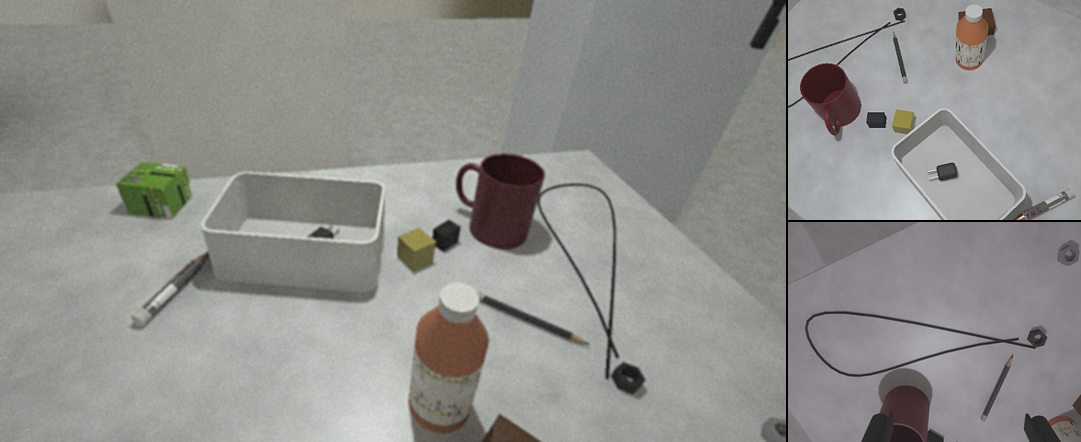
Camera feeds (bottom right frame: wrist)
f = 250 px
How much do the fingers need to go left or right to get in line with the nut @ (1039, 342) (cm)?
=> 15.2 cm to the right
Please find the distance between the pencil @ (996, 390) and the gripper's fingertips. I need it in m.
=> 0.329 m
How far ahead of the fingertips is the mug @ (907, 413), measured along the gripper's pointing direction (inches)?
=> 8.5 in
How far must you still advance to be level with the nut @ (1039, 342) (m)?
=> 0.284 m
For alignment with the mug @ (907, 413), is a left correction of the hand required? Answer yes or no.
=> yes
